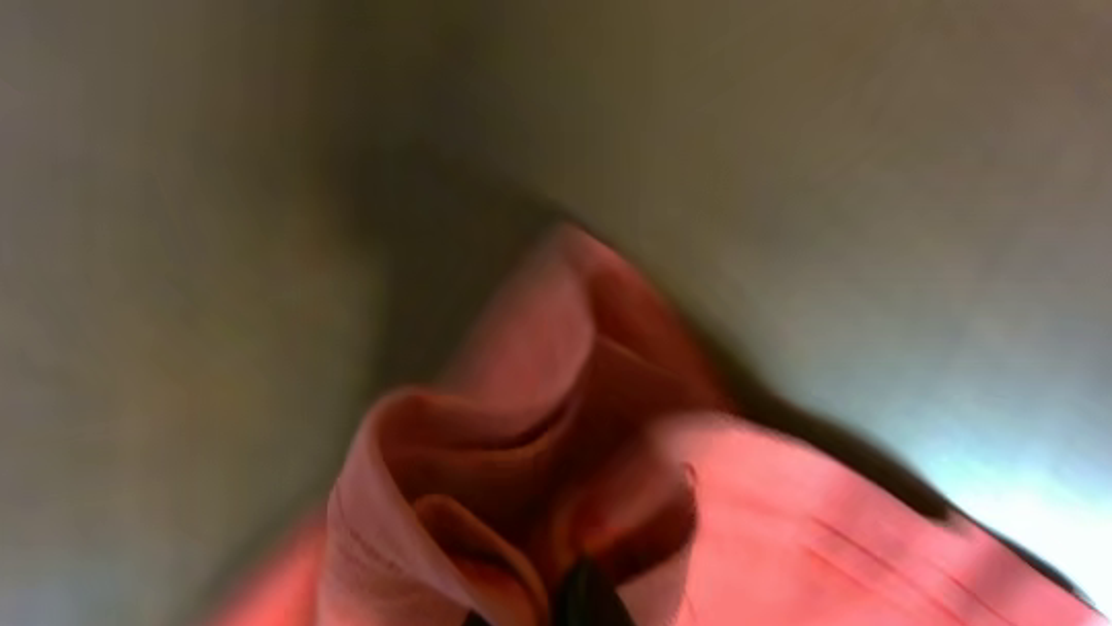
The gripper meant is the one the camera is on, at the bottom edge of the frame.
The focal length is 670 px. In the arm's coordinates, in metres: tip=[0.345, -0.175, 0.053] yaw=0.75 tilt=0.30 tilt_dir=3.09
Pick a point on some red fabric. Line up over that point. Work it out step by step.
Red fabric: pixel (847, 620)
Spot straight below the gripper: (594, 476)
Offset right in the image ≈ 0.057 m
Offset up in the image ≈ -0.034 m
Image right, in the arm's axes = (cos(yaw), sin(yaw)) = (cos(0.75), sin(0.75)) = (0.732, 0.682)
Image up, in the arm's axes = (-sin(yaw), cos(yaw)) = (-0.682, 0.732)
Move = offset right * image right + offset up * image up = 0.057 * (0.732, 0.682) + (-0.034) * (-0.682, 0.732) = (0.065, 0.014) m
Goal = tip + move = (0.345, -0.175) + (0.065, 0.014) = (0.410, -0.161) m
Distance to move = sqrt(0.065^2 + 0.014^2) = 0.066 m
Already lined up (within 0.02 m)? 0.066 >= 0.02, so no
